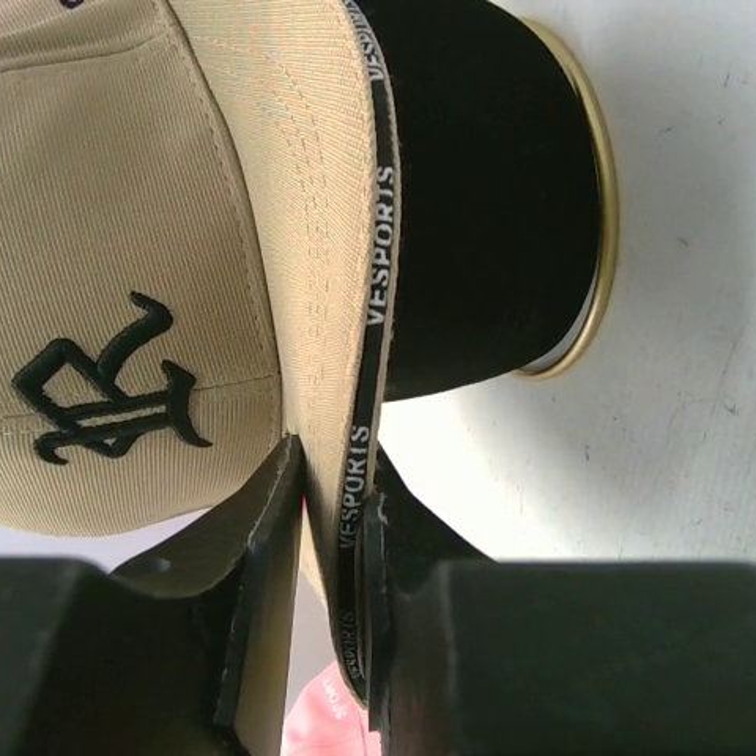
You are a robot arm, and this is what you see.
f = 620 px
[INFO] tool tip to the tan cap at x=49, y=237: 8.7 centimeters
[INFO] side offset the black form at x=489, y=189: 4.3 centimeters right
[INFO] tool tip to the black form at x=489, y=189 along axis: 7.9 centimeters
